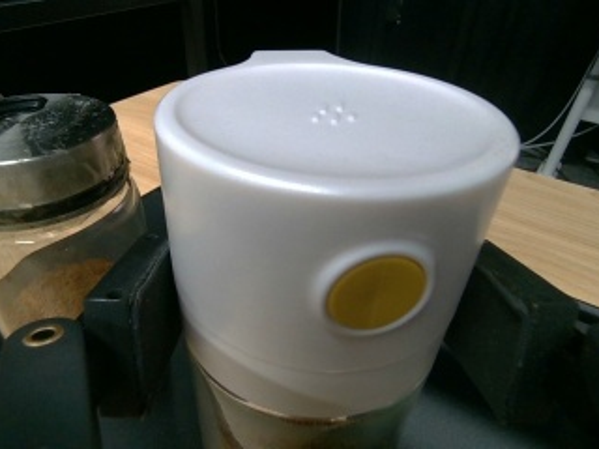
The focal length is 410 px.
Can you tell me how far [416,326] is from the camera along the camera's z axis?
64 millimetres

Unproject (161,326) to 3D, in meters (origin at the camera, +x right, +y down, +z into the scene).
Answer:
(-0.026, 0.020, 0.076)

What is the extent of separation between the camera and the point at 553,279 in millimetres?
216

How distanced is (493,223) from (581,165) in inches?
73.62

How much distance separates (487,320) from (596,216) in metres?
0.24

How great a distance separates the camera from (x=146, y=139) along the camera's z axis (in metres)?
0.34

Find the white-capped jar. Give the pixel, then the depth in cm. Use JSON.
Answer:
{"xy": [326, 232], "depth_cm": 4.9}

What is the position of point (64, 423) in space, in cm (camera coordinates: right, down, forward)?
(-2.8, 2.4, 4.7)

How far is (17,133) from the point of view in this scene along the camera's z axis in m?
0.10

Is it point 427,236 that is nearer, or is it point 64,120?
point 427,236

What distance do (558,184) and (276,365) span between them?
0.988ft

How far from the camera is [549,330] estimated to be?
2.59 inches

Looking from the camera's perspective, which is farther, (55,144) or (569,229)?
(569,229)

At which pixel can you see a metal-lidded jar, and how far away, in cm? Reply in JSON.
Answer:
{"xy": [27, 208], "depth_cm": 9.2}

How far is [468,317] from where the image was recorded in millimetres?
80

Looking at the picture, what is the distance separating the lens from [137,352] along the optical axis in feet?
0.22

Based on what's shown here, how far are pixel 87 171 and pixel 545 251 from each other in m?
0.23

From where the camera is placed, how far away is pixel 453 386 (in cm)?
15.0

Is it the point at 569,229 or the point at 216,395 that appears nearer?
the point at 216,395
